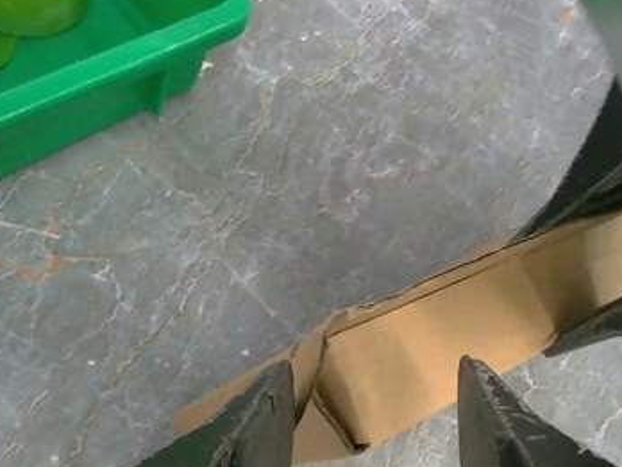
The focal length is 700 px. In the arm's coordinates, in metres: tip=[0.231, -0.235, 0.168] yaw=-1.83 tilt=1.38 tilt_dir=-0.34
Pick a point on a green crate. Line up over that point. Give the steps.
Green crate: at (168, 0)
Going straight down, the gripper lands at: (373, 381)
Gap right in the picture ~ -0.061 m
Gap up in the picture ~ 0.227 m
Picture right, in the arm's axes = (cos(yaw), sin(yaw)) = (cos(-1.83), sin(-1.83)) = (-0.256, -0.967)
Picture up, in the arm's axes = (-sin(yaw), cos(yaw)) = (0.967, -0.256)
Move = gap right * picture right + gap up * picture up = -0.061 * (-0.256, -0.967) + 0.227 * (0.967, -0.256) = (0.235, 0.001) m
Target = tip + move = (0.231, -0.235) + (0.235, 0.001) = (0.466, -0.234) m
Distance to move = sqrt(0.235**2 + 0.001**2) = 0.235 m
Lined up before the move (within 0.02 m)? 0.235 >= 0.02, so no
